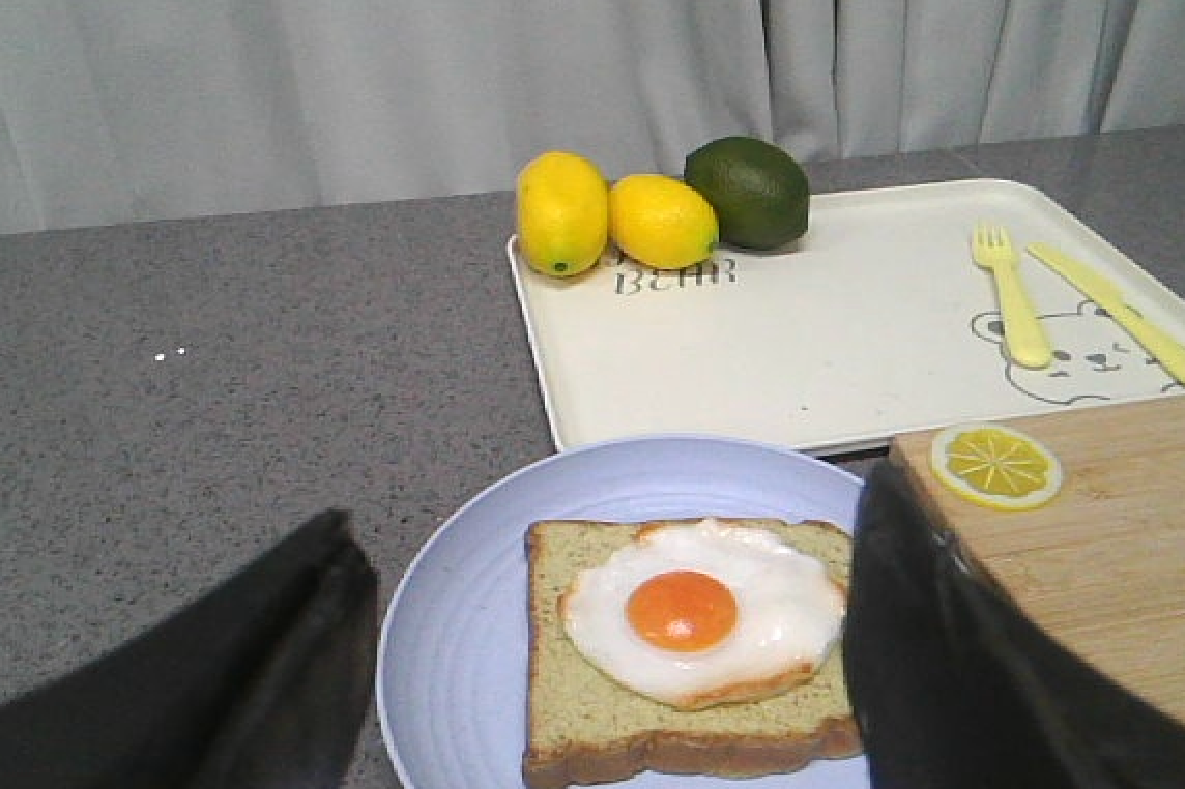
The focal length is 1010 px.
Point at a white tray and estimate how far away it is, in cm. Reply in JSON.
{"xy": [844, 340], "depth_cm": 58.4}
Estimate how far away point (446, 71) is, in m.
0.701
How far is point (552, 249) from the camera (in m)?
0.613
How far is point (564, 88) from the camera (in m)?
0.728
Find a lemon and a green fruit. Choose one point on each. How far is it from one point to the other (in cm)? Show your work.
Lemon: at (663, 222), depth ~ 62.1 cm
Green fruit: at (757, 189), depth ~ 63.6 cm
Gap across the image ~ 6.3 cm
Depth gap = 63.6 - 62.1 = 1.5 cm
Straight-line distance = sqrt(gap across the image**2 + depth gap**2) = sqrt(6.3**2 + 1.5**2) = 6.5 cm
